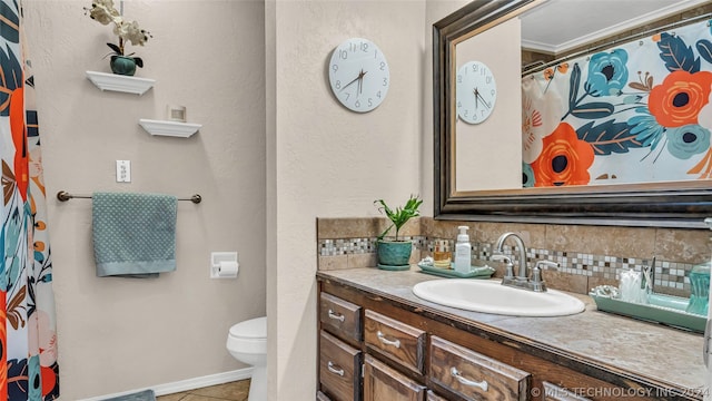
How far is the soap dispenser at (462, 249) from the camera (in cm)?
152.5
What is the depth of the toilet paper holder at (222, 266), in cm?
253.0
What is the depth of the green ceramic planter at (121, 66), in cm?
218.4
